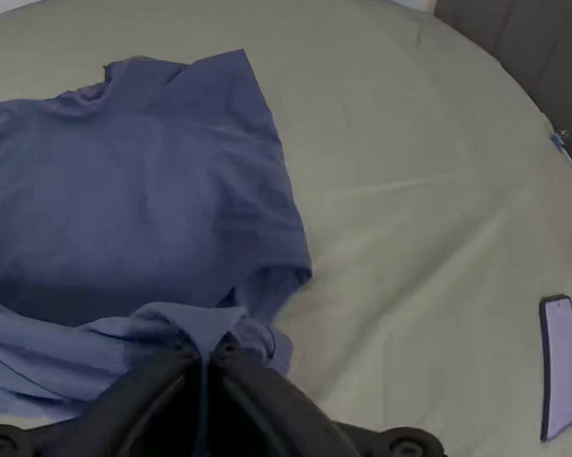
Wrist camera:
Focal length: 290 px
Input: nearer the camera? the spot at pixel (69, 226) or the spot at pixel (185, 95)
Output: The spot at pixel (69, 226).
Input: please estimate depth for the spot at pixel (385, 283)
Output: 23.2 centimeters.
Input: The spot at pixel (238, 89) and the spot at pixel (407, 392): which one is nearer to the camera?
Output: The spot at pixel (407, 392).
Input: What is the depth value of the spot at pixel (48, 308)?
Output: 15.7 centimeters.
Input: What is the distance between the camera and the spot at pixel (261, 72)?
Output: 34.3 centimeters.
Input: Estimate how far the spot at pixel (407, 392) lies from the spot at pixel (238, 89) in the physical scene.
Output: 31.1 centimeters.
